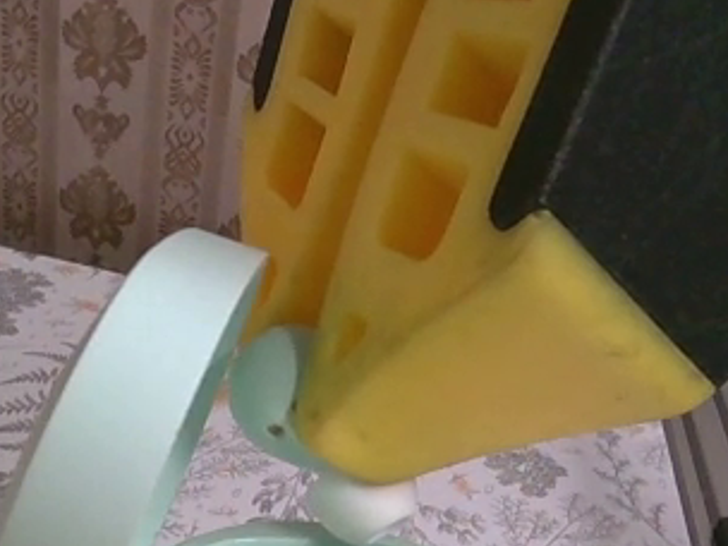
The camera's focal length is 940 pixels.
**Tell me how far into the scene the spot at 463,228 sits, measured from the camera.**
Roughly 83 mm

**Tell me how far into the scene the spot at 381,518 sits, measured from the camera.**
Roughly 103 mm

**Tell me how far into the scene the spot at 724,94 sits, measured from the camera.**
Roughly 81 mm

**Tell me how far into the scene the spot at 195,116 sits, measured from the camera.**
Roughly 738 mm

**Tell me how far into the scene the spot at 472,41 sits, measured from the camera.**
Roughly 88 mm

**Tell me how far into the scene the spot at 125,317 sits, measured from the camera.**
Roughly 66 mm

